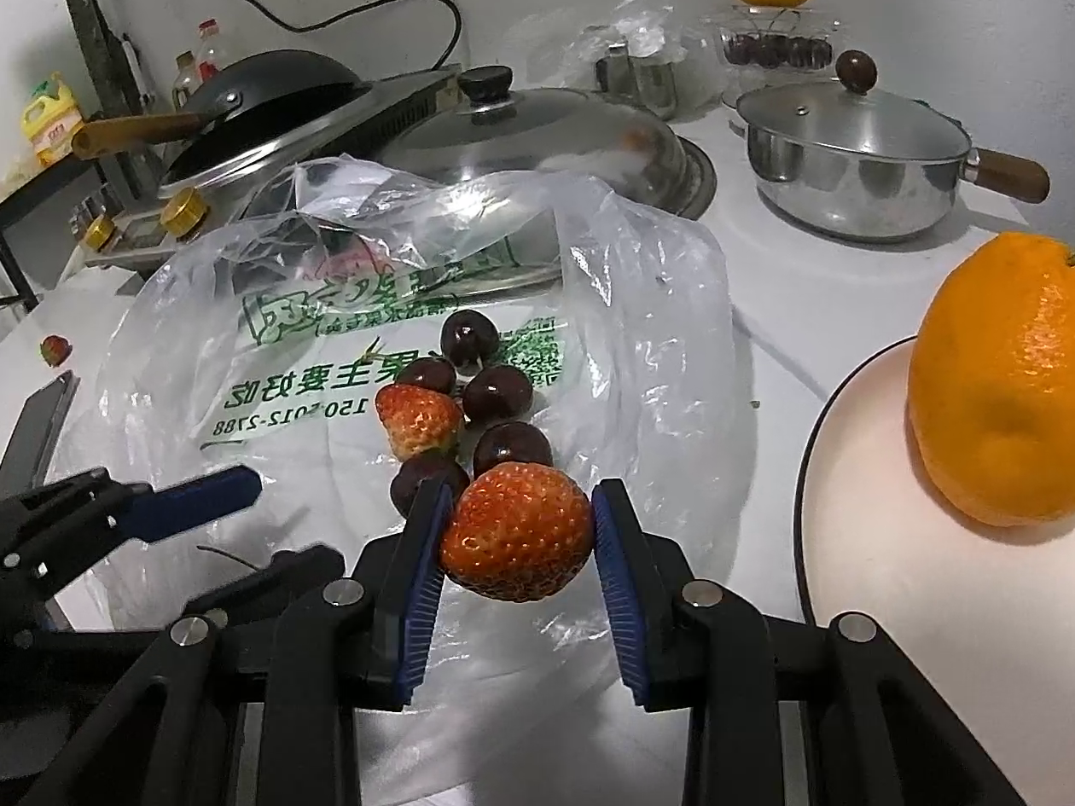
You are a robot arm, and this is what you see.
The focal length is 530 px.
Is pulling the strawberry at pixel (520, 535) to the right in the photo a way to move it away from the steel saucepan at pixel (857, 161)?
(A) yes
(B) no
(B)
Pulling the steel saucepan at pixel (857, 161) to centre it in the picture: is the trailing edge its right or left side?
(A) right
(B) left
(A)
